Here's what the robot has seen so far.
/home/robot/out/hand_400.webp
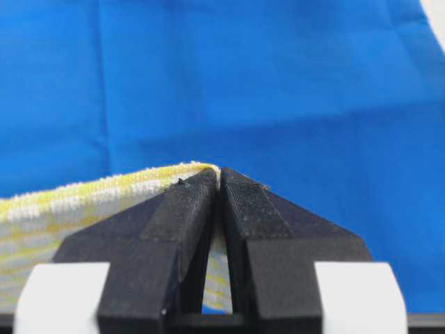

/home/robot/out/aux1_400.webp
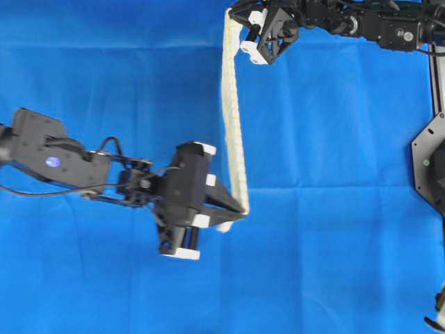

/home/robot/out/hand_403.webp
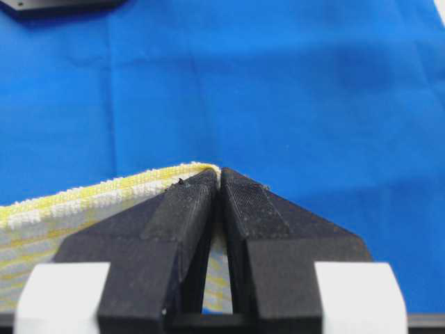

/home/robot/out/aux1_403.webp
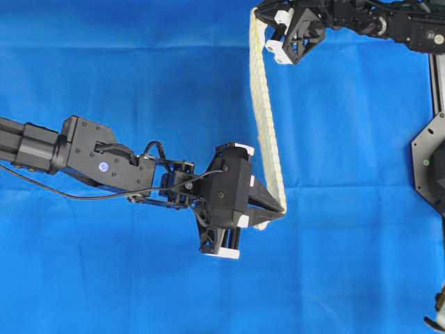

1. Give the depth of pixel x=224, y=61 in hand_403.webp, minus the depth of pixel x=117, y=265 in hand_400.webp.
28.9 cm
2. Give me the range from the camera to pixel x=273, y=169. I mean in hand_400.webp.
32.9 cm
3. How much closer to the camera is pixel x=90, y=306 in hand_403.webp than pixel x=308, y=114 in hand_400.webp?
27.9 cm
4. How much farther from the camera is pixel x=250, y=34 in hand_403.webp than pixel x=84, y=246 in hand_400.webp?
29.6 cm
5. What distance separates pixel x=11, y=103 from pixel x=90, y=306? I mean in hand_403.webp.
32.6 cm
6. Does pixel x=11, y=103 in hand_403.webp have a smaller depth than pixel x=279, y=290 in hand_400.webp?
No
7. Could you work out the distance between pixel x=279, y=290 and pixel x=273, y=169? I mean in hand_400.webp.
25.1 cm
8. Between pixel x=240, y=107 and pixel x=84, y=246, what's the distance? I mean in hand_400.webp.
27.7 cm
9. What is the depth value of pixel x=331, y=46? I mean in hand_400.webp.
38.5 cm
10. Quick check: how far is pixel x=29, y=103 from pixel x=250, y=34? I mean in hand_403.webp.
19.4 cm
